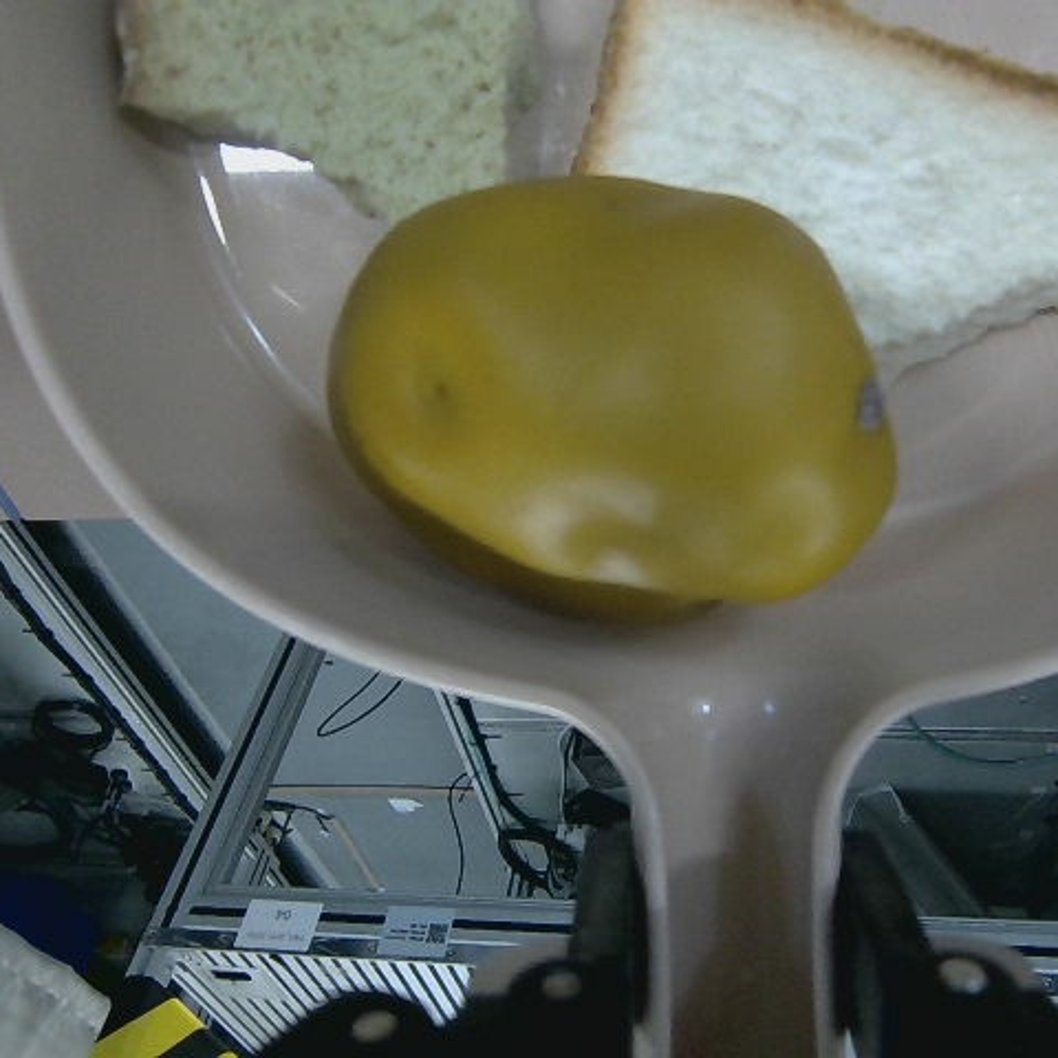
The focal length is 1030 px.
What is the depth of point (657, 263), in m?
0.143
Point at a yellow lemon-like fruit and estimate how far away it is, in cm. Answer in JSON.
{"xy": [600, 380], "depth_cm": 13.8}
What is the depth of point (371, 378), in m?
0.152
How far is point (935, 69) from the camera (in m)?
0.173
